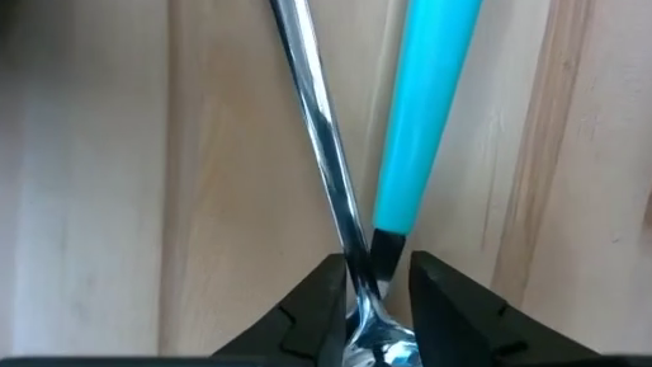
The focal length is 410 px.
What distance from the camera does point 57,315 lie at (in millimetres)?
111

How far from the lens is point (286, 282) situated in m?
0.114

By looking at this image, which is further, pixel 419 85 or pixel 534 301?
pixel 534 301

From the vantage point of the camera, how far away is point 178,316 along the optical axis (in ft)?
0.371

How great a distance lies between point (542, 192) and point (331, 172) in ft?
0.199

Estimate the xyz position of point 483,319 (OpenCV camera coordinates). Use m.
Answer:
(0.026, 0.023, 0.067)

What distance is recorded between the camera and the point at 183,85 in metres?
0.106

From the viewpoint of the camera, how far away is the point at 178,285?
11.2 cm

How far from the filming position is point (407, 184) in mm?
102

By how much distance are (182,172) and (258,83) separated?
0.030 m

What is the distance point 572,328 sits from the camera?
0.396 feet

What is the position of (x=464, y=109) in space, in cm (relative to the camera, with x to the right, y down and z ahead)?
(3.8, -2.0, 11.0)

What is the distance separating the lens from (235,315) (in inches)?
4.49

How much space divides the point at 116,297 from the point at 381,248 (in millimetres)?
73

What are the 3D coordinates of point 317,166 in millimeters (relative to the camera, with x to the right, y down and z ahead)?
(-2, -4, 110)

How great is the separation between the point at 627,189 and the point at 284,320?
10.8 centimetres

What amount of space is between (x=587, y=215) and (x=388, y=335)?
0.222 feet

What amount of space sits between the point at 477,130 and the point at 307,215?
0.052m

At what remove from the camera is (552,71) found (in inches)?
4.34
